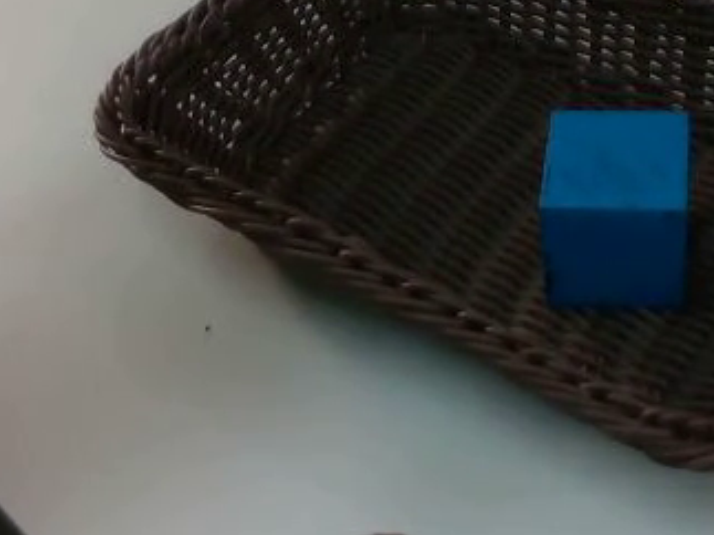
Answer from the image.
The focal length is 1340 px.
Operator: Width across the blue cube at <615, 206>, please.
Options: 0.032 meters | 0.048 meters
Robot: 0.048 meters
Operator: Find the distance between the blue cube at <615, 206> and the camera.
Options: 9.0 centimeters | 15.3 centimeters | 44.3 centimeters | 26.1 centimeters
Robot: 44.3 centimeters
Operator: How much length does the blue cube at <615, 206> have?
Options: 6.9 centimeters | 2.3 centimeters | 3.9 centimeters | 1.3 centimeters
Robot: 6.9 centimeters
